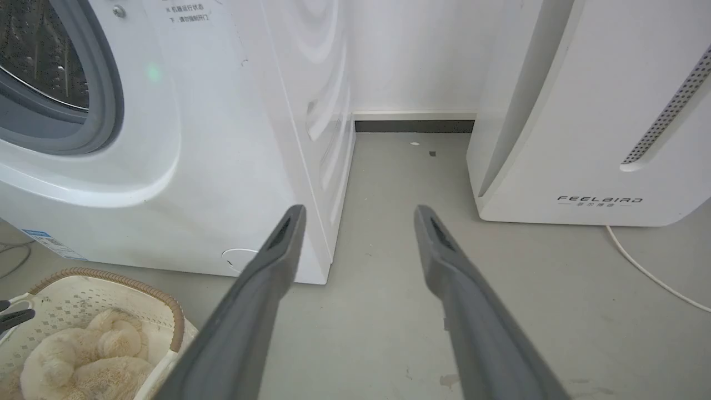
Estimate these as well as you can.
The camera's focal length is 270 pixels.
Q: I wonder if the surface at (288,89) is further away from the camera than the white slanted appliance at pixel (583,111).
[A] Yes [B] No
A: B
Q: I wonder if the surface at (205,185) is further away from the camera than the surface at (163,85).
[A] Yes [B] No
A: A
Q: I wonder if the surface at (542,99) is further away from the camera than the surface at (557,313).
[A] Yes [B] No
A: B
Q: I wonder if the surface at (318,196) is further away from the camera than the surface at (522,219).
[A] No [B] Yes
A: A
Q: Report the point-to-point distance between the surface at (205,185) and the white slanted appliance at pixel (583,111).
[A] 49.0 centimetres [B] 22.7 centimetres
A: A
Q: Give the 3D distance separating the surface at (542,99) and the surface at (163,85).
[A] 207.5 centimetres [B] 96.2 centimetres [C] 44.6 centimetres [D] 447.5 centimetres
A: C
